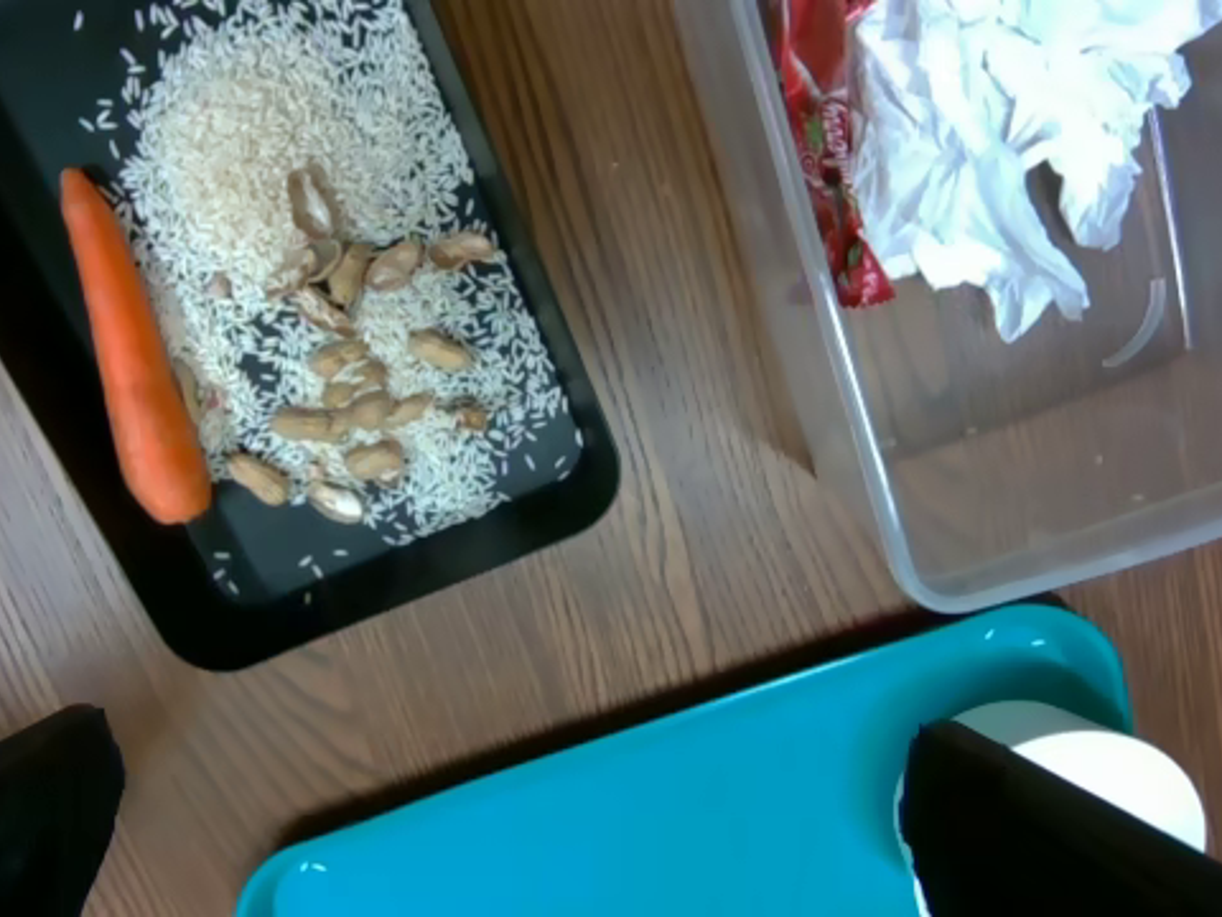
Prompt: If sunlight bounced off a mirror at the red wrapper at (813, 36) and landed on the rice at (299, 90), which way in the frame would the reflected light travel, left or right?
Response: Left.

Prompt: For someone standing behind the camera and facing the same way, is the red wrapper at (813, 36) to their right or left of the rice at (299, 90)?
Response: Right.

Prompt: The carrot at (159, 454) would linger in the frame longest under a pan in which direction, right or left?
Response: Left.

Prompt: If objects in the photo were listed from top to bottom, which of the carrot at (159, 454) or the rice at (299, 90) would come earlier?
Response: The rice.

